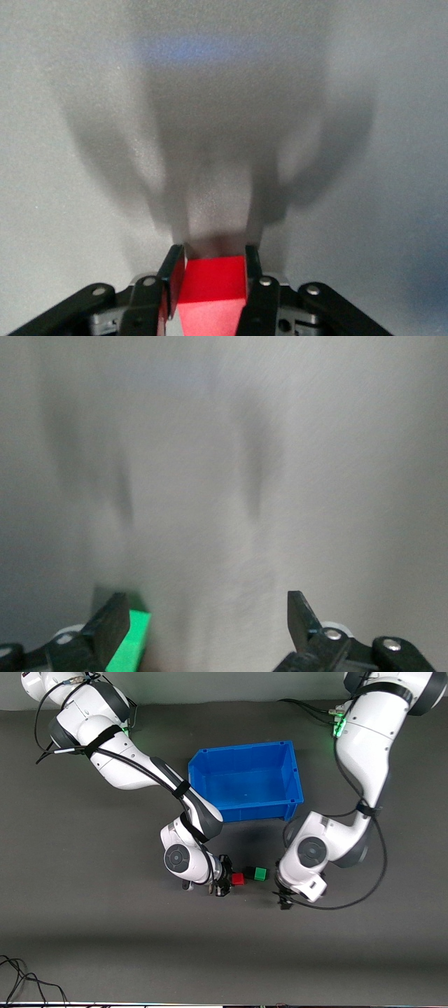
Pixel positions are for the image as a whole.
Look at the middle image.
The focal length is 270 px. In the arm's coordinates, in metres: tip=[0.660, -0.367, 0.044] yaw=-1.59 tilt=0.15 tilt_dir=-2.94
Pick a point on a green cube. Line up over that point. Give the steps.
Green cube: pixel (133, 640)
Where the gripper would land: (210, 571)
Error right in the picture ≈ -0.054 m
Error up in the picture ≈ -0.034 m
Picture right, in the arm's axes = (cos(yaw), sin(yaw)) = (cos(-1.59), sin(-1.59)) = (-0.019, -1.000)
Picture up, in the arm's axes = (-sin(yaw), cos(yaw)) = (1.000, -0.019)
Move = error right · picture right + error up · picture up = -0.054 · (-0.019, -1.000) + (-0.034) · (1.000, -0.019) = (-0.033, 0.055) m
Target = tip + move = (0.660, -0.367) + (-0.033, 0.055) = (0.627, -0.312) m
Length of the move = √((-0.033)² + 0.055²) = 0.064 m
Lined up to begin with (within 0.02 m)? 0.064 ≥ 0.02, so no
